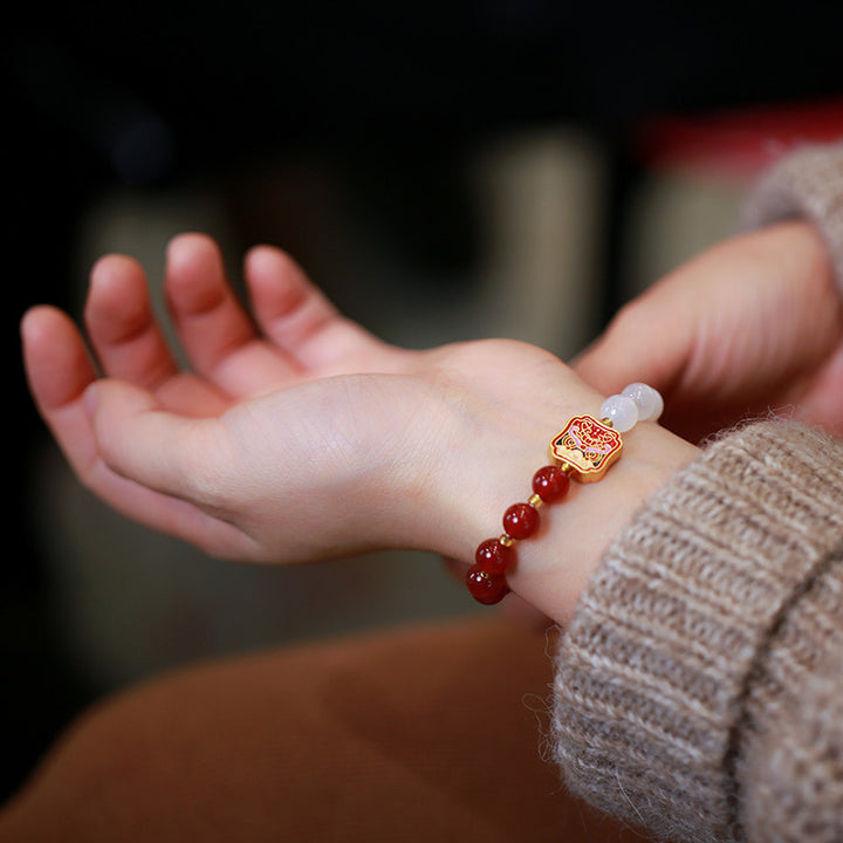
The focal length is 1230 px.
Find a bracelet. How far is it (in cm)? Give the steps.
Pixel: (553, 481)
Opposite edges: (468, 589), (644, 385)
Size in pixels = √((644 - 468)² + (589 - 385)²) = 269 px
Actual size ≈ 6.2 cm
Depth = focal length · actual size / size in pixels = 1230 · 6.2 / 269 = 28.3 cm
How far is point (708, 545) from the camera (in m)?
0.256
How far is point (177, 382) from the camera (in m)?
0.368
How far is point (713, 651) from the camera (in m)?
0.250
